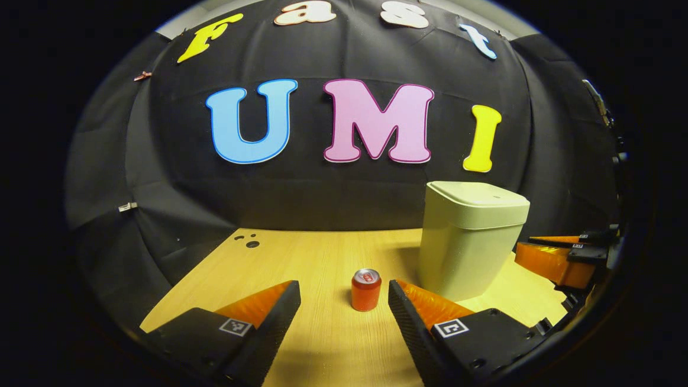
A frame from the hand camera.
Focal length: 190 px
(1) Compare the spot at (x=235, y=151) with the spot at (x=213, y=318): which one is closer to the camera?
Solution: The spot at (x=213, y=318).
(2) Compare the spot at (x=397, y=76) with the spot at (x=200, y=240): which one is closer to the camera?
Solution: The spot at (x=397, y=76).
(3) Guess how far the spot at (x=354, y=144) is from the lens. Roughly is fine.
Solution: About 581 mm.
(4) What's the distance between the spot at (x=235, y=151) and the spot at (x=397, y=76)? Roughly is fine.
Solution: About 608 mm.
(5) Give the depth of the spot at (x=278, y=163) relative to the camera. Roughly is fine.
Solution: About 598 mm.
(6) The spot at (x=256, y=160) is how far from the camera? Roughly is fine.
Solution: About 576 mm.
